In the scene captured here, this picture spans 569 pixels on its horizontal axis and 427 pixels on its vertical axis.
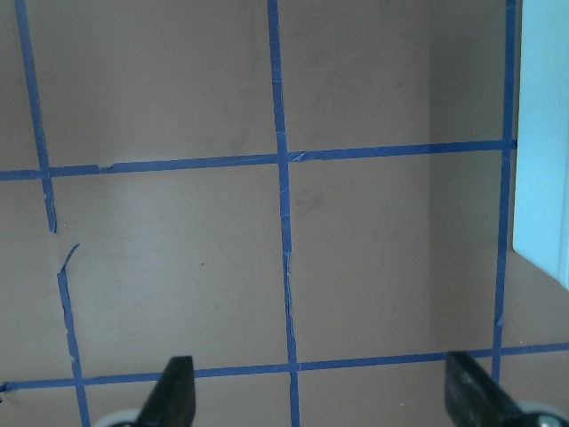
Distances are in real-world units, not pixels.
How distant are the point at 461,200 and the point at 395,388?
9.21 inches

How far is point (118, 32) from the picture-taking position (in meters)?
0.400

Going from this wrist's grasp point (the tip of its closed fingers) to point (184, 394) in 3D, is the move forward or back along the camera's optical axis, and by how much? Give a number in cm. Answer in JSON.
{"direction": "back", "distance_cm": 2.9}

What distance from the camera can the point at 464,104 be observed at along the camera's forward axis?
42.5cm

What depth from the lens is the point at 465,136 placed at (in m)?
0.432

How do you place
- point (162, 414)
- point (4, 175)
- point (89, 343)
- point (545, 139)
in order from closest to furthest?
point (162, 414), point (545, 139), point (4, 175), point (89, 343)

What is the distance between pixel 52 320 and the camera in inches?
17.96

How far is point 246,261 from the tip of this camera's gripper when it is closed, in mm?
297

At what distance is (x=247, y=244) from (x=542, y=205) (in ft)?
0.981

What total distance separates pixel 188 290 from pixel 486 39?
407 mm

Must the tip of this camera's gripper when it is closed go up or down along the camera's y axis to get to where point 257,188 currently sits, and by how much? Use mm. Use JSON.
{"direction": "up", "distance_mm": 84}

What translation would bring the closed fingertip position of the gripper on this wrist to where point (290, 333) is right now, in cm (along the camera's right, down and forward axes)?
(-1.0, 8.0, 30.9)

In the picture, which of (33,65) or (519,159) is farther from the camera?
(519,159)

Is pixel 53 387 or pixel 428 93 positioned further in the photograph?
pixel 53 387

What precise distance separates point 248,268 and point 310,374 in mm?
149

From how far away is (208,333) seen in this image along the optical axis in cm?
46.6

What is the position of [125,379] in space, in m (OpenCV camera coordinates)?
(-0.190, 0.195, 0.474)

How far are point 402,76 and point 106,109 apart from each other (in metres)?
0.301

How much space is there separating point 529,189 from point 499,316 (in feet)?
0.501

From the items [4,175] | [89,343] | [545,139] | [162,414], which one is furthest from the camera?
[89,343]

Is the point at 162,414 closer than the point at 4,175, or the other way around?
the point at 162,414

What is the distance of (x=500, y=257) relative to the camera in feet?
1.507

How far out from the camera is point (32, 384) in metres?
0.471

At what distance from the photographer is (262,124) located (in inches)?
16.62

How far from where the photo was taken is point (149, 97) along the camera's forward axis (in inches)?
16.26

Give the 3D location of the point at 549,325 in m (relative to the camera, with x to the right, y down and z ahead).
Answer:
(0.304, 0.134, 0.478)

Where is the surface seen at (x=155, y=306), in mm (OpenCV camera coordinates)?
(-150, 107, 457)
